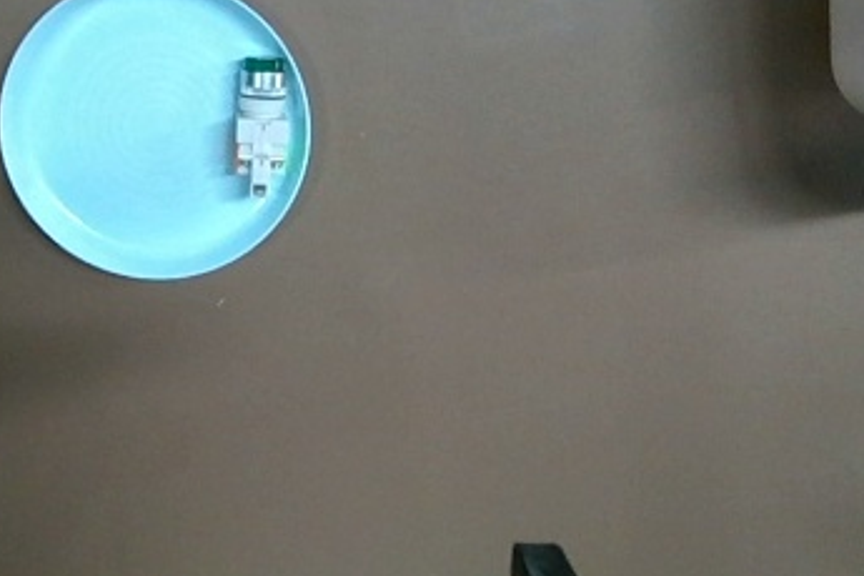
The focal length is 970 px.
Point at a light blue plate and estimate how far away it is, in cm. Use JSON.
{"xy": [118, 93], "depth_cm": 58.4}
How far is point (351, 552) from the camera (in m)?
0.674
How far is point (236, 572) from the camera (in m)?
0.674
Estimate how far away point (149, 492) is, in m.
0.656
